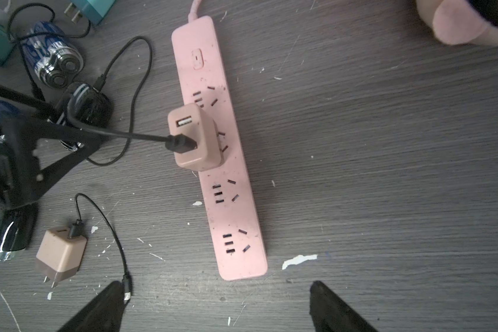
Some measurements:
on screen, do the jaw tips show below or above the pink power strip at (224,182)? Below.
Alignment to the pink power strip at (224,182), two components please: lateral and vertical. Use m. Left: 0.000 metres; up: 0.004 metres.
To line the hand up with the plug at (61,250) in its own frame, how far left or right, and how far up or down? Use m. Left: 0.184 metres; down: 0.080 metres.
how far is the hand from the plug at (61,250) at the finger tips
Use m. 0.224 metres.
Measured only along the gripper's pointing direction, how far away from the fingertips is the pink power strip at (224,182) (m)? 0.095 metres.
